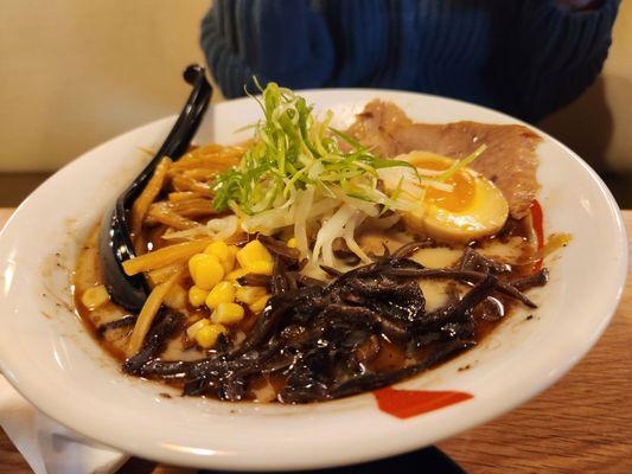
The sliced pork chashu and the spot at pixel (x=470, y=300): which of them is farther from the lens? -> sliced pork chashu
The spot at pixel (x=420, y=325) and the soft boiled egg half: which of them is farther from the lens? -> soft boiled egg half
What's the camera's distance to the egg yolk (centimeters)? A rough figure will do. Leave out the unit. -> 39
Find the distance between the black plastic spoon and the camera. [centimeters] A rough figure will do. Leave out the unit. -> 40
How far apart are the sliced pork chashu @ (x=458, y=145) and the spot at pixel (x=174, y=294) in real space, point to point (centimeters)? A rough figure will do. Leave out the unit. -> 16
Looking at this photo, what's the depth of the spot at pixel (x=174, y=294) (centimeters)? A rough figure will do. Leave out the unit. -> 36
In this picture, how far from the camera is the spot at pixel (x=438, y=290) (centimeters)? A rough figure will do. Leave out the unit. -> 35
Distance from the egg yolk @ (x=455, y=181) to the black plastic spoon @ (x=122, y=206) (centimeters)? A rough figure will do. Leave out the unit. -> 15
